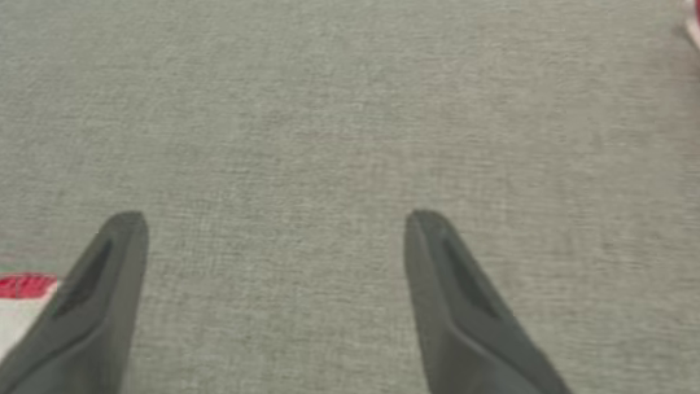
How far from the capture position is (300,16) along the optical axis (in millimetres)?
269

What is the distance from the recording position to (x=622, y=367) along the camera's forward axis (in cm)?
16.0

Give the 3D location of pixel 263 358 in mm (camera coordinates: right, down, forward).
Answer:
(-22, 40, 161)

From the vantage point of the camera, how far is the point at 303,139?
0.699 feet

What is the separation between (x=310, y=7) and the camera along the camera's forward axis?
0.898 ft

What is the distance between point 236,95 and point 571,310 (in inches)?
5.18

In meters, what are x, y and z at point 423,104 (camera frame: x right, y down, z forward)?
(0.024, -0.032, 0.224)

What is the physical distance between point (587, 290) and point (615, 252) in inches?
0.61

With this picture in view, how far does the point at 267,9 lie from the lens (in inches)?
10.75

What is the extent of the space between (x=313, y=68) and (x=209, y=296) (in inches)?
4.15

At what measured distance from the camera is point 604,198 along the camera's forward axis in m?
0.194

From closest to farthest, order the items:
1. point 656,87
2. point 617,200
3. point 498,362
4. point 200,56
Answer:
point 498,362 < point 617,200 < point 656,87 < point 200,56

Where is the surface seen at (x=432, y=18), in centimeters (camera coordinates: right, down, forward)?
(3.2, -7.3, 26.4)

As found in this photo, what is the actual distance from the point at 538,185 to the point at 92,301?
14.5 centimetres

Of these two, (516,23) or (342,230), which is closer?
(342,230)

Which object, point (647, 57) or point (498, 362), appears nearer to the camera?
point (498, 362)

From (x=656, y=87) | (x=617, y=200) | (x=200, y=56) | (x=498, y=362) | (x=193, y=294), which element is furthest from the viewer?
(x=200, y=56)

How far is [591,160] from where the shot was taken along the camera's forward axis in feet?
0.669

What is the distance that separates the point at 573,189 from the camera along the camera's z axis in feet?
0.642

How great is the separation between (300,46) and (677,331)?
160 mm

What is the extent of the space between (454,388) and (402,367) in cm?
7.6

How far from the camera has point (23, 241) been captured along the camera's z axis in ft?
0.611

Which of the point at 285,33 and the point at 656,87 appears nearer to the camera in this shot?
the point at 656,87
